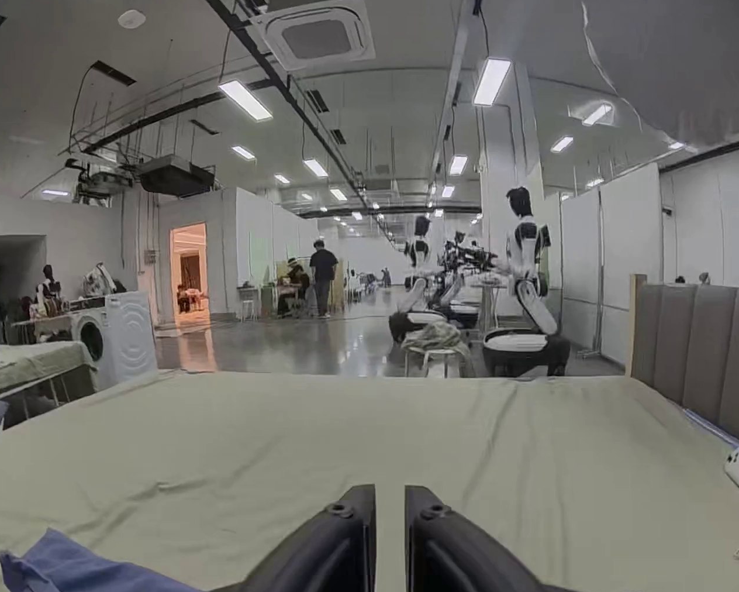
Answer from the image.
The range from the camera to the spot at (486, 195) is 592.2 centimeters.
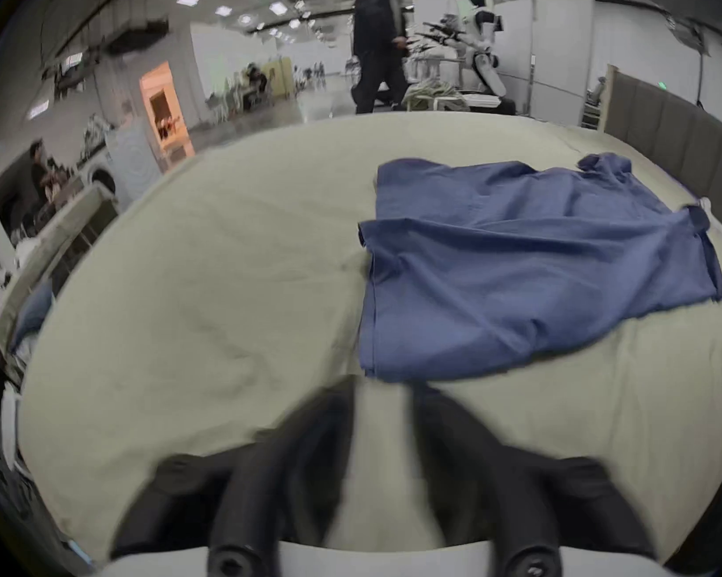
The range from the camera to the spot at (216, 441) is 13.3 centimeters.
